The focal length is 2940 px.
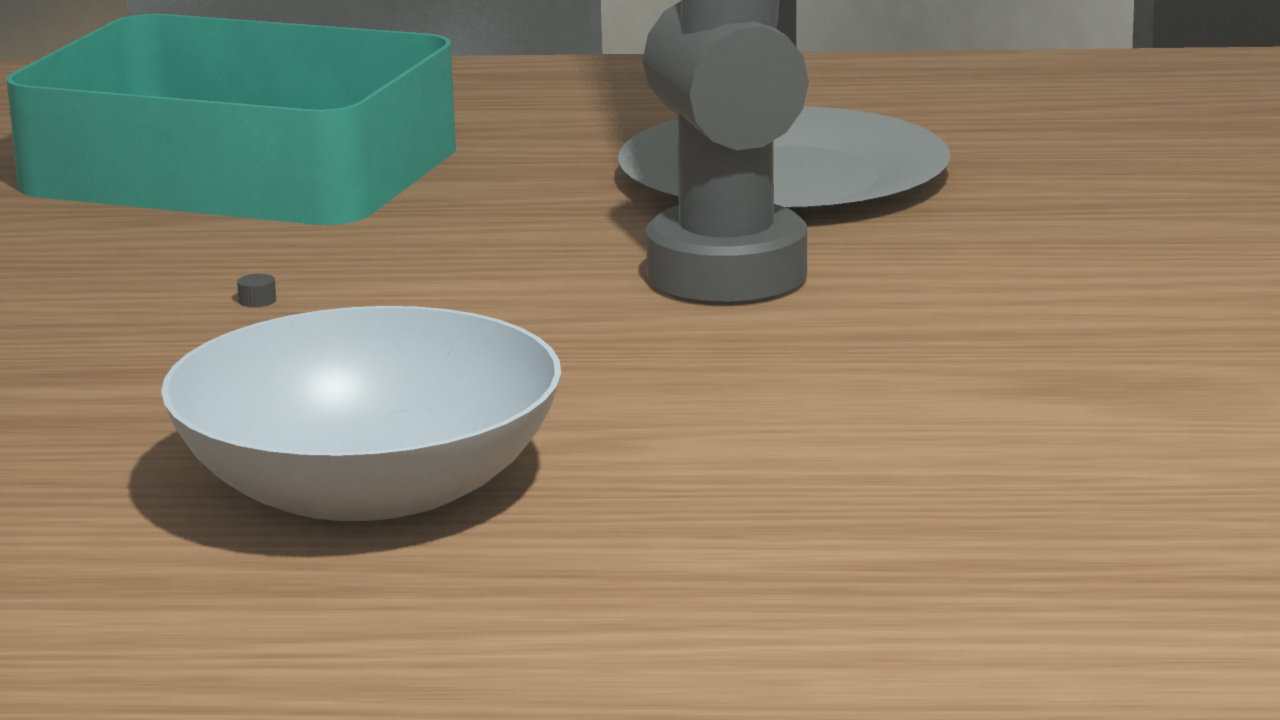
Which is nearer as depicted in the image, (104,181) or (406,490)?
(406,490)

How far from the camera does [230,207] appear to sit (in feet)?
5.939

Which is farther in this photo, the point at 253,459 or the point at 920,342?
the point at 920,342

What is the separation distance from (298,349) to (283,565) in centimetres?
17.1

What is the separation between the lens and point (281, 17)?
122.25 inches

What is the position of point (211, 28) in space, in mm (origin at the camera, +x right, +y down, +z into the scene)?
(-288, -223, 1975)

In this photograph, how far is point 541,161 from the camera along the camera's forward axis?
1901 mm

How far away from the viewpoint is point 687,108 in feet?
5.282

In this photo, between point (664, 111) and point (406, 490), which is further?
point (664, 111)

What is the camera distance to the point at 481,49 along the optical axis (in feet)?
10.201

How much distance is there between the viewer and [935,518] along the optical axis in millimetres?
1378

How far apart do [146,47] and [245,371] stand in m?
0.585

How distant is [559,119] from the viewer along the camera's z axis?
198.7 centimetres

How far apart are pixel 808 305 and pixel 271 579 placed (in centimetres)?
42.7

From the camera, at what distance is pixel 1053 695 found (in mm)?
1214

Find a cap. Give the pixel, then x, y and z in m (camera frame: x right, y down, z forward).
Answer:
[256, 290], at (-0.216, -0.039, 1.659)

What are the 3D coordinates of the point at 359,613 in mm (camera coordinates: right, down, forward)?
(-124, 112, 1299)

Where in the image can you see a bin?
(234, 138)

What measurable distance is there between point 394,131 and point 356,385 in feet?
1.228
